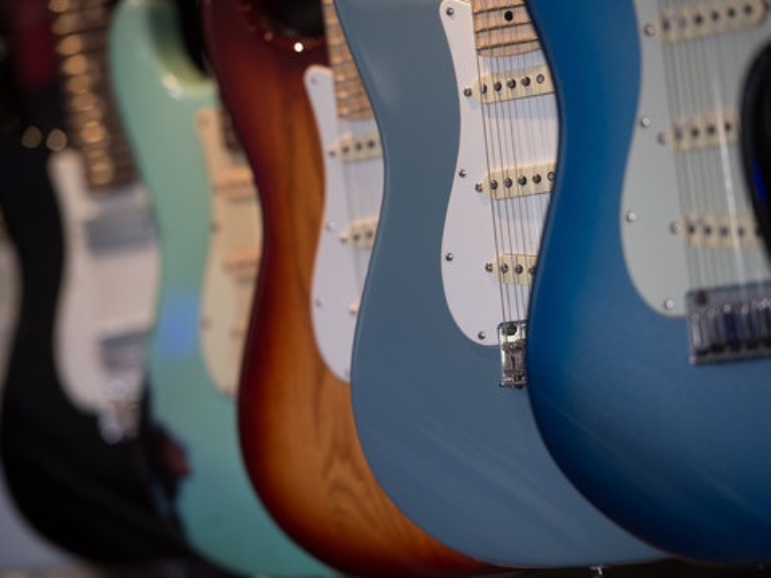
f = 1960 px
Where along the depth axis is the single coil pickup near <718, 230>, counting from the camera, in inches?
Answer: 41.7
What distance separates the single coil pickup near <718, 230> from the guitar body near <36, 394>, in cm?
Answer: 77.7
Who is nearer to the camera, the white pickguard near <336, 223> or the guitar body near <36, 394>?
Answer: white pickguard
